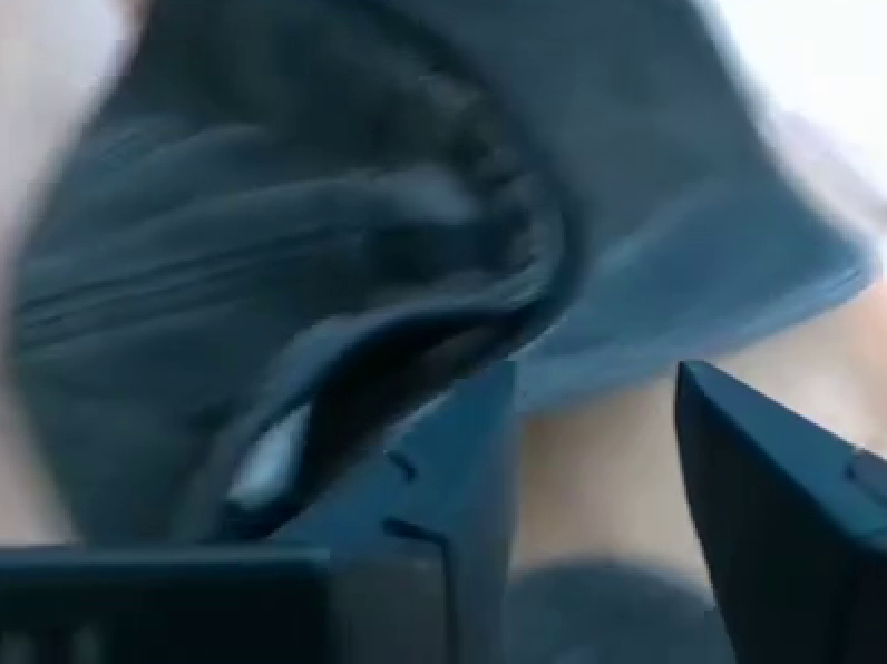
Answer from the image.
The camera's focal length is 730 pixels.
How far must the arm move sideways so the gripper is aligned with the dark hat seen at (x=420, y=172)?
Roughly 47 mm to the left.
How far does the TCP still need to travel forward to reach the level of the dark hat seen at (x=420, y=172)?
The dark hat seen at (x=420, y=172): 117 mm.
